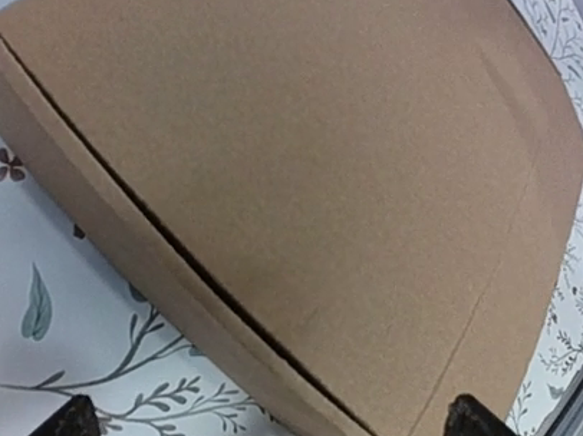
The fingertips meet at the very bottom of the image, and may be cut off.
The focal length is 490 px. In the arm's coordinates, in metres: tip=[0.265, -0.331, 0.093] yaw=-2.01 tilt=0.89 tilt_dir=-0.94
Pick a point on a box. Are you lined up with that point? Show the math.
Box: pixel (286, 102)
Going straight down, the gripper lands at: (146, 380)
Gap right in the image ≈ 0.022 m
Gap up in the image ≈ 0.091 m
Image right, in the arm's axes = (cos(yaw), sin(yaw)) = (cos(-2.01), sin(-2.01)) = (-0.425, -0.905)
Image up, in the arm's axes = (-sin(yaw), cos(yaw)) = (0.905, -0.425)
Move = gap right × image right + gap up × image up = 0.022 × (-0.425, -0.905) + 0.091 × (0.905, -0.425) = (0.073, -0.059) m
Target = tip + move = (0.265, -0.331) + (0.073, -0.059) = (0.338, -0.390) m
Length of the move = √(0.073² + (-0.059)²) = 0.094 m
Lined up (within 0.02 m)? 0.094 ≥ 0.02, so no
